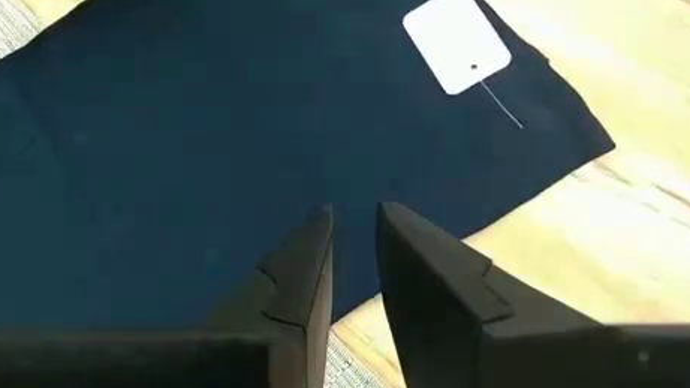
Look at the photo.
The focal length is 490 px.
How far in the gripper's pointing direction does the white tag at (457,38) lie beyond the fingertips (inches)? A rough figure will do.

6

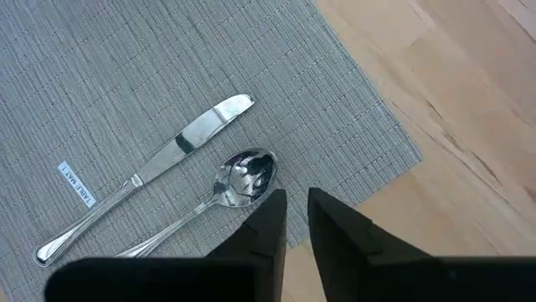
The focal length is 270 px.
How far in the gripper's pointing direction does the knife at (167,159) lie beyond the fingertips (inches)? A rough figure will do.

4

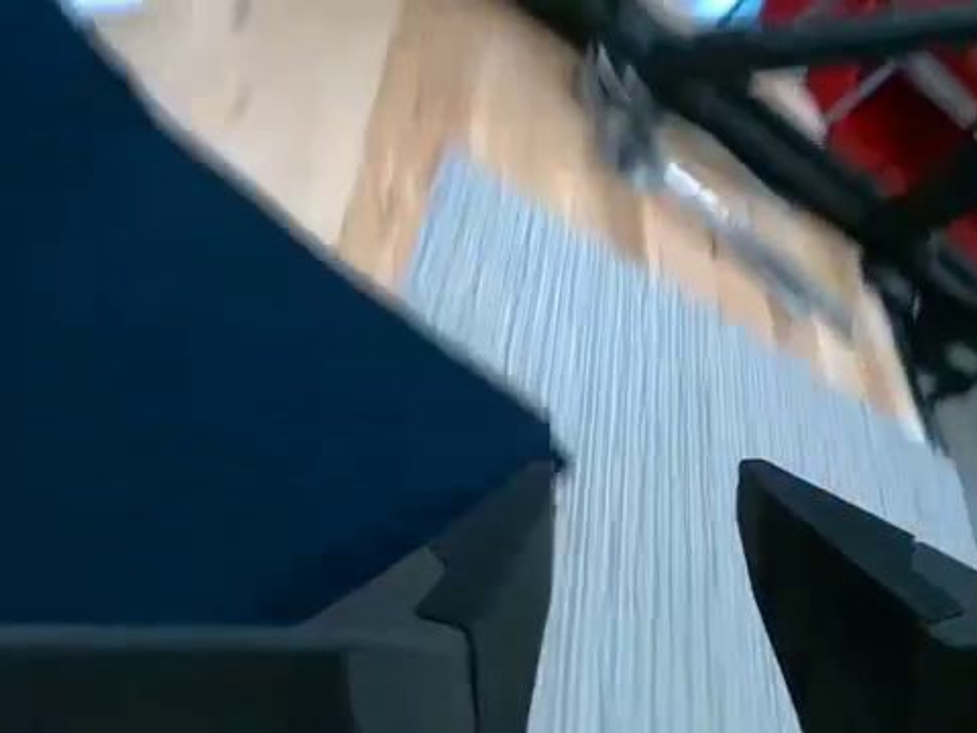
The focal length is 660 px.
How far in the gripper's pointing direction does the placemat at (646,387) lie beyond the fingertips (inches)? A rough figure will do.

6

